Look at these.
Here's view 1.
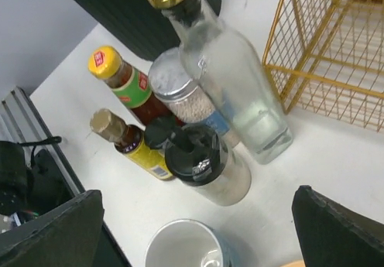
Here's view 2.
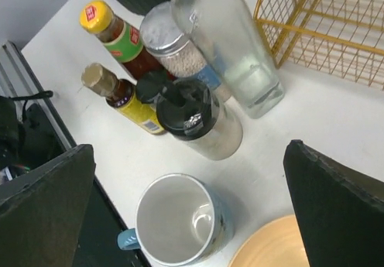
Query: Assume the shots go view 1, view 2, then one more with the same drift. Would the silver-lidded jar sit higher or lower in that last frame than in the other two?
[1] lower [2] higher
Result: 2
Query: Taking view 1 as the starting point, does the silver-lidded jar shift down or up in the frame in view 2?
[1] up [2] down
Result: 1
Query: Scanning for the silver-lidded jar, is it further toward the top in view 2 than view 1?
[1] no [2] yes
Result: 2
